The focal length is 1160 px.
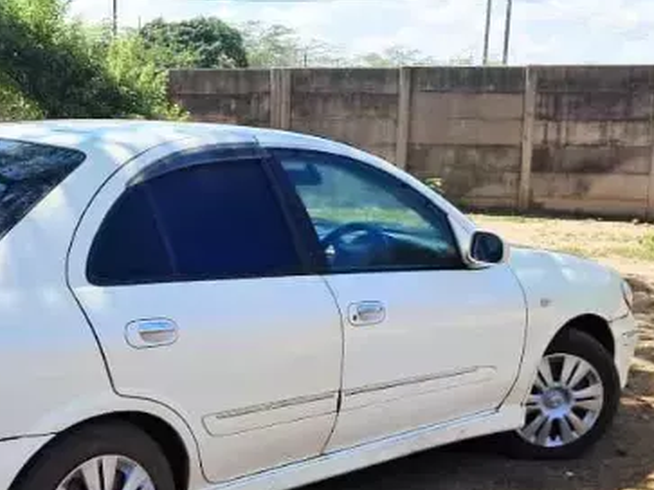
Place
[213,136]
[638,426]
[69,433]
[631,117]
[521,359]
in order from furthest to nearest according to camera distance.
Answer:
1. [631,117]
2. [638,426]
3. [521,359]
4. [213,136]
5. [69,433]

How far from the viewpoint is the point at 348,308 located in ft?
13.8

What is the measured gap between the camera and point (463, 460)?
5.41m

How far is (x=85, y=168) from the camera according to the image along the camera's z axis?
3.75 metres

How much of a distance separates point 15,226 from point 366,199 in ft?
5.27

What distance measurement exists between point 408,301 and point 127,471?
4.55ft

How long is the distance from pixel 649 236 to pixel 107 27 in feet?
24.9

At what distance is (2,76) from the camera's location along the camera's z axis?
10692 mm

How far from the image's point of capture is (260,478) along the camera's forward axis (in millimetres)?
4053

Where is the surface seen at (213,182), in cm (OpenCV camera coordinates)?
(-40, -22, 408)

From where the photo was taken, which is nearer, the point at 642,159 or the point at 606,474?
the point at 606,474

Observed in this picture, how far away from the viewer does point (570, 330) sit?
5.37m

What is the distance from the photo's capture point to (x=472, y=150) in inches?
707

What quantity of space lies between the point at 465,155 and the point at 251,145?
1391 centimetres

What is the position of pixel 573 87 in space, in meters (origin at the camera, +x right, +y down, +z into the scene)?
(3.50, -2.23, 17.36)

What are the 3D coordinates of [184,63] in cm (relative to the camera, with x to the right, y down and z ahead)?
(-257, -324, 2098)

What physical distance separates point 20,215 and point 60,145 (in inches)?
18.0

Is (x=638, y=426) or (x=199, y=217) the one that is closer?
(x=199, y=217)

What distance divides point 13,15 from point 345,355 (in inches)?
293

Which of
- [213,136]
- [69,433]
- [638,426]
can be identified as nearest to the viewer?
[69,433]

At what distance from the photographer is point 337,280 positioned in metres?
4.27

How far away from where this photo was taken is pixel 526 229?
624 inches

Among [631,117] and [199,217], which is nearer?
[199,217]
